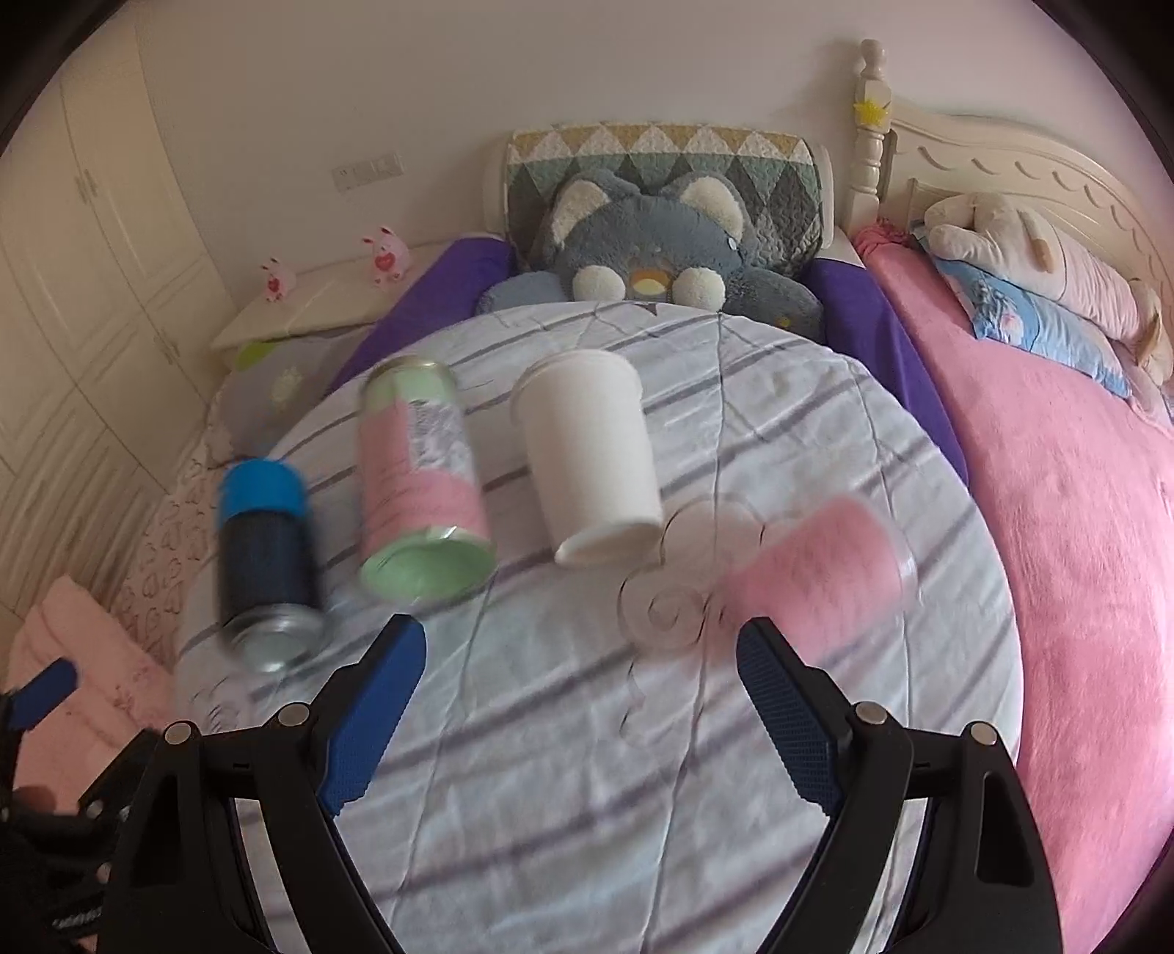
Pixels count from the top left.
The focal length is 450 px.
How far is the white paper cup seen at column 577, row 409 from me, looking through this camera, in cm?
21.3 centimeters from the camera.

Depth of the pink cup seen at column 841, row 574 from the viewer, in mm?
The camera is 152 millimeters from the pink cup seen at column 841, row 574.

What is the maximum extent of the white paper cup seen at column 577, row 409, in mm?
close to 109 millimeters

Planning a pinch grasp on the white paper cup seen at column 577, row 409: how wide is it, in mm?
About 60 millimeters across.

